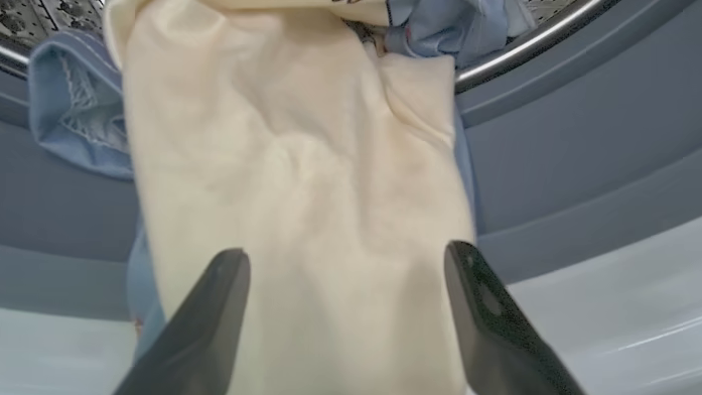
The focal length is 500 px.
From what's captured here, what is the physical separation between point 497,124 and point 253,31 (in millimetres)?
83

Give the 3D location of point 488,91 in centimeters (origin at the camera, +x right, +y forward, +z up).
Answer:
(4.7, 16.9, 3.7)

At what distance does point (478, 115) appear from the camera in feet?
0.550

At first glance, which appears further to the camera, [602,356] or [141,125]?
[602,356]

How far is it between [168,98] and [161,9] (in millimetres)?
25

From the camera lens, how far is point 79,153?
0.540 ft

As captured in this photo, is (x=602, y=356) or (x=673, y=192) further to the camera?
(x=602, y=356)

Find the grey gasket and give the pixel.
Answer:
[674, 70]

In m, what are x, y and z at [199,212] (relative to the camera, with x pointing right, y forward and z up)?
(-0.037, 0.123, -0.004)

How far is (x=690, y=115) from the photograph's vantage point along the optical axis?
120 mm

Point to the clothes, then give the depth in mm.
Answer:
(289, 151), 128 mm

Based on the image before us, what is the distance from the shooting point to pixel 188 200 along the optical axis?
0.402 ft

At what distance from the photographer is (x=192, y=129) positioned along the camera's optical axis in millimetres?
123

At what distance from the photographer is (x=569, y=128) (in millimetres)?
144

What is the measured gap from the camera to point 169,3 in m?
0.127

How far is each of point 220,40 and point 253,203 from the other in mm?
46

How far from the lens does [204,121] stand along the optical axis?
0.124 metres
